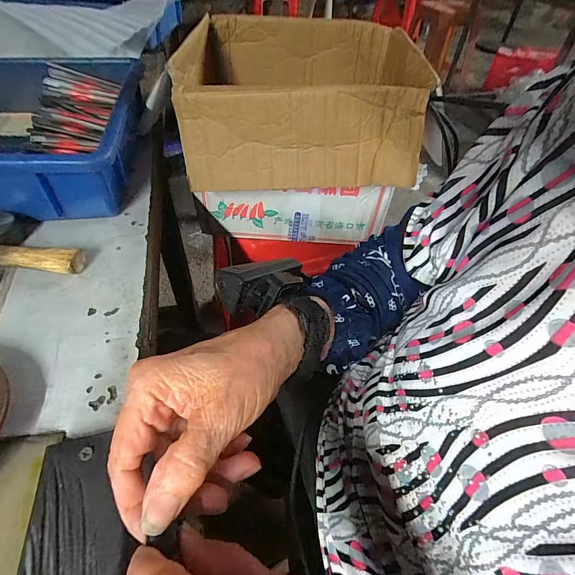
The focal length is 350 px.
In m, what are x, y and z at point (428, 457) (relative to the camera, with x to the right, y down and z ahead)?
(0.082, 0.099, 0.202)

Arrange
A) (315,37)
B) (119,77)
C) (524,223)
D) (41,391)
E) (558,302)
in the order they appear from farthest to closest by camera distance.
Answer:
(315,37) → (119,77) → (41,391) → (524,223) → (558,302)

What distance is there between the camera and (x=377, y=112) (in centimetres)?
38.1

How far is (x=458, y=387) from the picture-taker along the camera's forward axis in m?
0.191

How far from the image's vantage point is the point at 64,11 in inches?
20.86

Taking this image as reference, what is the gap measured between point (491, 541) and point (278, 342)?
139 millimetres

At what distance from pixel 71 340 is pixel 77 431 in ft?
0.244

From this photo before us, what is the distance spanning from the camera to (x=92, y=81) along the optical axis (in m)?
0.470

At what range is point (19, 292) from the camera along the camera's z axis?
11.47 inches

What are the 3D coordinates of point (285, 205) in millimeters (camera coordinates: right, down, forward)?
(-2, -120, 507)

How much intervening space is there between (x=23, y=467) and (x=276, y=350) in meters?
0.166

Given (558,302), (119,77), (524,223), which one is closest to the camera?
(558,302)

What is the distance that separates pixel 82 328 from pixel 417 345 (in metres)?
0.250

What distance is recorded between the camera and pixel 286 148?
0.410m

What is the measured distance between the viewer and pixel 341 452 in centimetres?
27.6

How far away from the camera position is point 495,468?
170 mm

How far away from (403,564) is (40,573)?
7.69 inches

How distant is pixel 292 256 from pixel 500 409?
0.441m

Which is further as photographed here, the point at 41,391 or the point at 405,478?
the point at 41,391

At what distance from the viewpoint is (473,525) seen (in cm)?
17.4

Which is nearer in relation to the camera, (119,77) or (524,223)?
(524,223)

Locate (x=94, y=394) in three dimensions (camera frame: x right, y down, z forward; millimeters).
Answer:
(-132, 73, 236)
